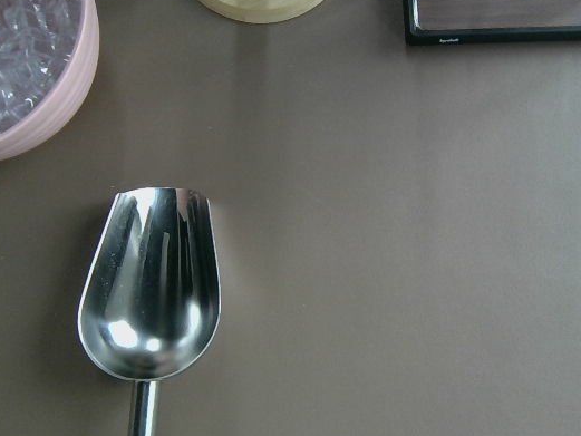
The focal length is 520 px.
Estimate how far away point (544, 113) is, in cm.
43.1
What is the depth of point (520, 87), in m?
0.43
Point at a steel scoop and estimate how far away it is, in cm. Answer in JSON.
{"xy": [148, 301], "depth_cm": 38.0}
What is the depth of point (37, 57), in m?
0.36
